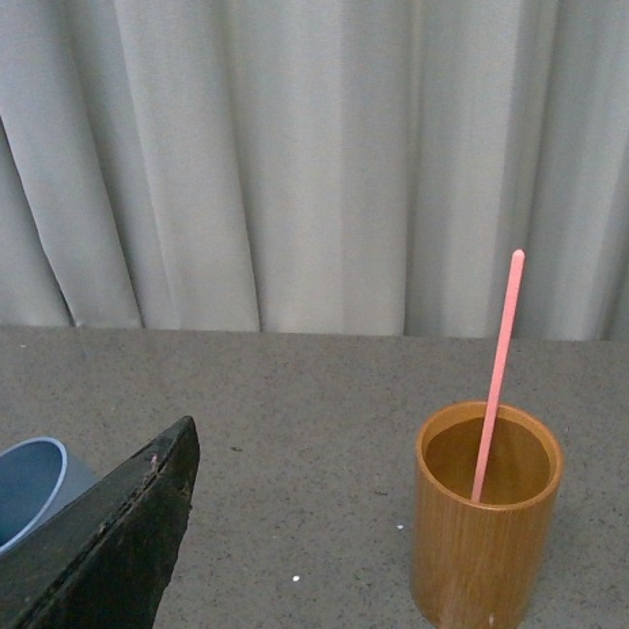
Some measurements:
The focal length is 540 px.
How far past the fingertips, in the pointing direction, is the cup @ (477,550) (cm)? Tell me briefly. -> 10.8 cm in the pointing direction.
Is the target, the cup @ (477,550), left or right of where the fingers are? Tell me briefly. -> That's right.
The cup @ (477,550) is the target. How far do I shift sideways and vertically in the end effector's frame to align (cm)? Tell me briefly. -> It's 5.2 cm to the right and 18.5 cm down.
